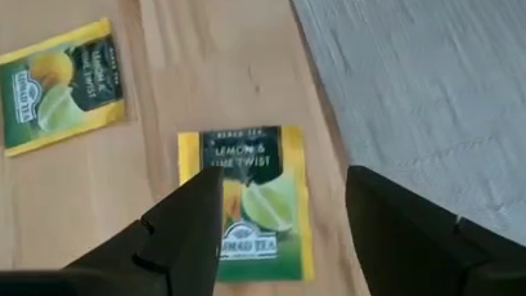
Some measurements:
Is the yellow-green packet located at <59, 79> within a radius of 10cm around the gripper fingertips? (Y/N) N.
